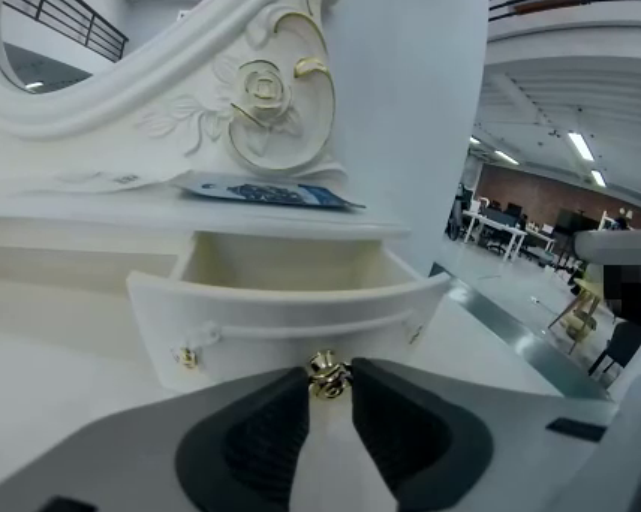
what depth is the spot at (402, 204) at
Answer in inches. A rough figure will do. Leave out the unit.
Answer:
15
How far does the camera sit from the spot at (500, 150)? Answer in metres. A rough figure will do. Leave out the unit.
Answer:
3.71
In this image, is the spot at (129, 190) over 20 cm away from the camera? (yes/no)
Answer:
no
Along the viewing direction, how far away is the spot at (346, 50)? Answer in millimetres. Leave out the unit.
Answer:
241
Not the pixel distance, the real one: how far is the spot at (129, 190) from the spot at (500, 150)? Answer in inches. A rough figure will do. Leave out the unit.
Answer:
227
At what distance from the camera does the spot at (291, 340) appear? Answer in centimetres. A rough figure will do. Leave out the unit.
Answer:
10
